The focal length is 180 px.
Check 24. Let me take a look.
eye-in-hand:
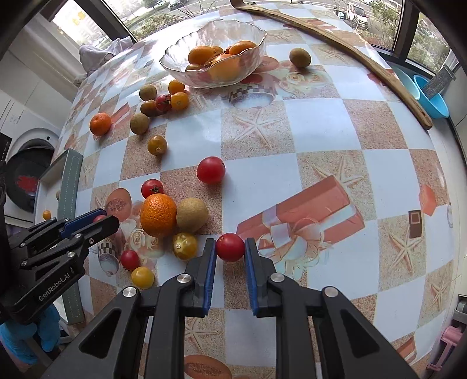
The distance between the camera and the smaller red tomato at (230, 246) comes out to 113 mm.
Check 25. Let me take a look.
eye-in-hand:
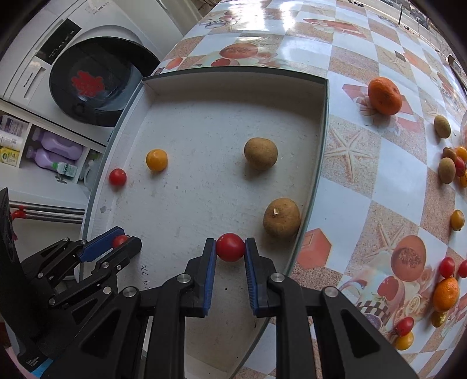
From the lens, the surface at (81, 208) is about 423 mm away.
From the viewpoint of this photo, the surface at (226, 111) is 159 mm away.
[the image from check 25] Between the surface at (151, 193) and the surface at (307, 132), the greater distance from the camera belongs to the surface at (151, 193).
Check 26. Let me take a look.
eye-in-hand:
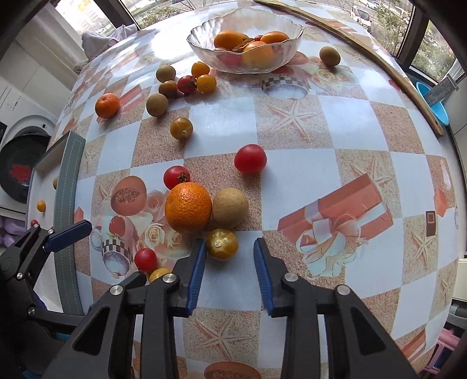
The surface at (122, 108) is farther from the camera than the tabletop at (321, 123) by 64 mm.
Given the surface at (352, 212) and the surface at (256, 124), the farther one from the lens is the surface at (256, 124).
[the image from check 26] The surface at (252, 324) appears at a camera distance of 115 mm.
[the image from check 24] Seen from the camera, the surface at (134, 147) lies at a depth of 195 mm.
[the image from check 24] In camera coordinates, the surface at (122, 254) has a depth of 151 mm.
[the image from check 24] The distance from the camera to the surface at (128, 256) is 147 mm.
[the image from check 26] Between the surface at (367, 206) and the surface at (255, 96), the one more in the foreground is the surface at (367, 206).
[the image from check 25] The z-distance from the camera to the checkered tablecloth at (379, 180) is 111 mm.
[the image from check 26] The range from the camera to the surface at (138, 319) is 133 mm.
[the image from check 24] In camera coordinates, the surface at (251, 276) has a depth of 81 mm.
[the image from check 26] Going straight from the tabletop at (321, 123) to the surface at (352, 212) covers 83 mm.
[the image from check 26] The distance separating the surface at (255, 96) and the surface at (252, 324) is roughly 204 mm.
